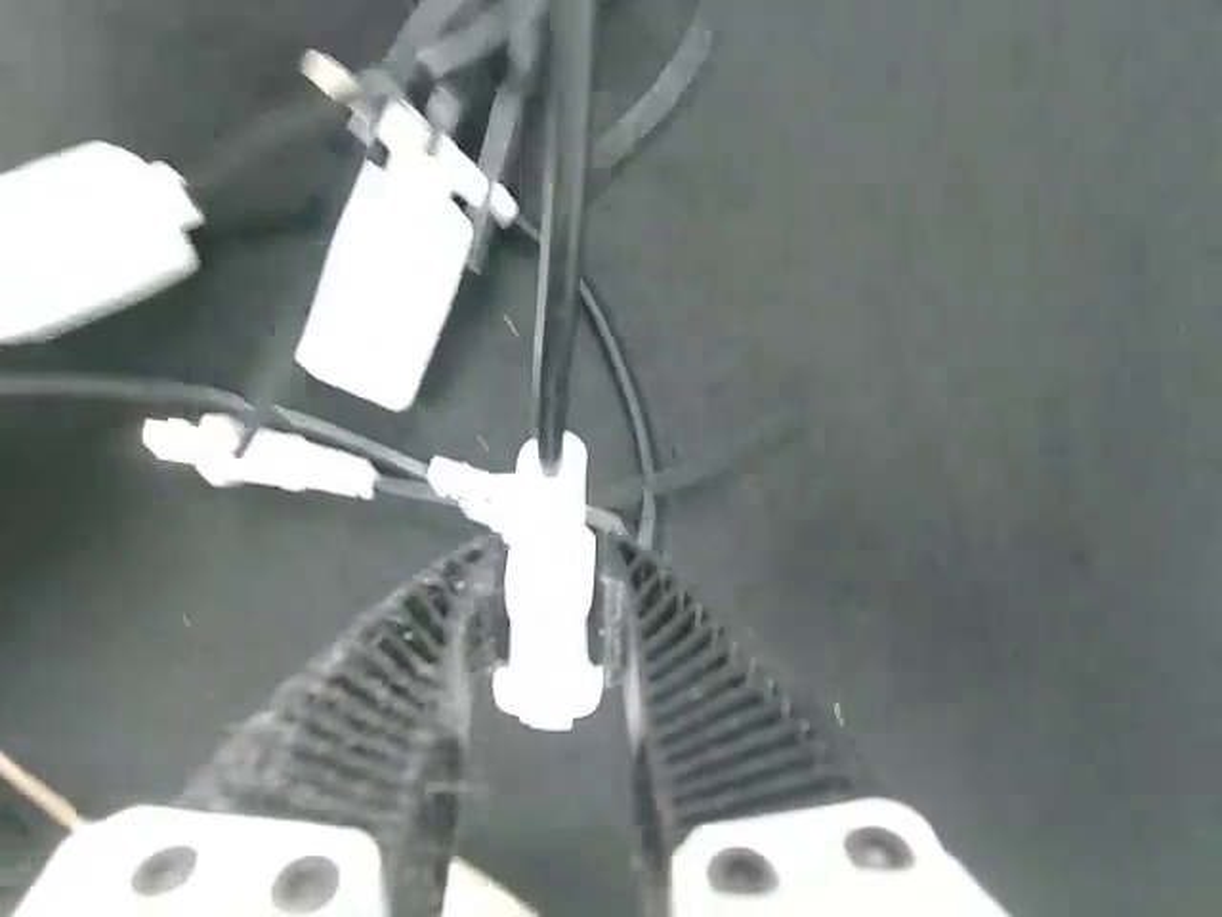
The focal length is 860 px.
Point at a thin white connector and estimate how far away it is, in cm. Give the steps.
Position in the image: (251, 457)
Endpoints: (142, 429), (375, 494)
Span in the image = √((375 − 142)² + (494 − 429)²) = 242 px
Physical span ≈ 6.1 cm
Distance = focal length × physical span / span in the image = 860 × 6.1 / 242 = 21.7 cm
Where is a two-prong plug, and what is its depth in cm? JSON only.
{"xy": [392, 268], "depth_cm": 20.4}
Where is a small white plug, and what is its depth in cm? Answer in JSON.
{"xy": [548, 640], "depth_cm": 12.3}
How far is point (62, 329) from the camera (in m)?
0.22
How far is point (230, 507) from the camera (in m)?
0.23
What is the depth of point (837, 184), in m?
0.24
